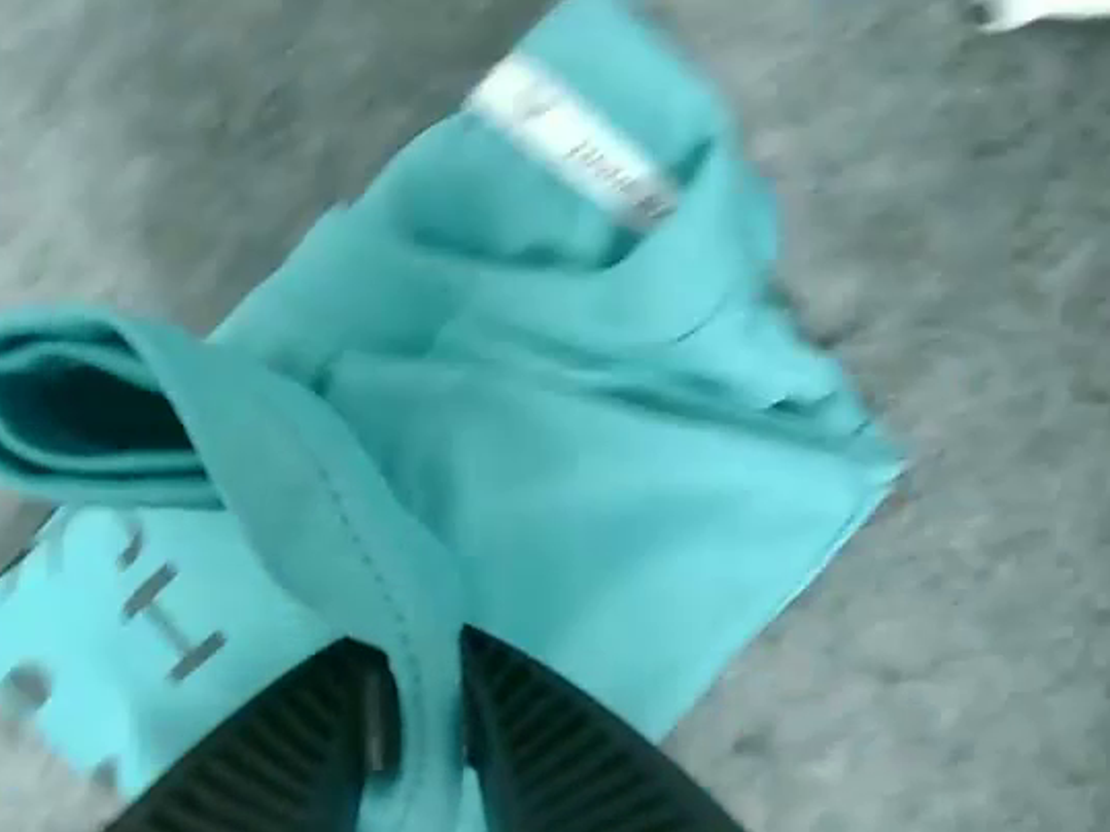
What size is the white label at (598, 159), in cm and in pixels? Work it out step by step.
Real size ~ 3.9 cm
Edges: (488, 74), (667, 213)
Size in the image = sqrt((667 - 488)**2 + (213 - 74)**2) = 227 px
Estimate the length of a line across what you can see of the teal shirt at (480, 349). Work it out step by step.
Real size ~ 15.7 cm
Edges: (98, 770), (712, 95)
Size in the image = sqrt((712 - 98)**2 + (770 - 95)**2) = 912 px
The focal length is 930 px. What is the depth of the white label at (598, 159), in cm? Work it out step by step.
Distance = focal length * real size / size in the image = 930 * 3.9 / 227 = 16.0 cm
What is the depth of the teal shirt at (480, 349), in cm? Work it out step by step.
Distance = focal length * real size / size in the image = 930 * 15.7 / 912 = 16.0 cm
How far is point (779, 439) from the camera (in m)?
0.167
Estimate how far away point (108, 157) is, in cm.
19.0
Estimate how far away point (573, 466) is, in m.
0.168
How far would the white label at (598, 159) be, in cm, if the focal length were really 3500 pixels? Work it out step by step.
Distance = focal length * real size / size in the image = 3500 * 3.9 / 227 = 60.1 cm
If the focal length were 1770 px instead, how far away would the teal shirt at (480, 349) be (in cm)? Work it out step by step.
Distance = focal length * real size / size in the image = 1770 * 15.7 / 912 = 30.5 cm
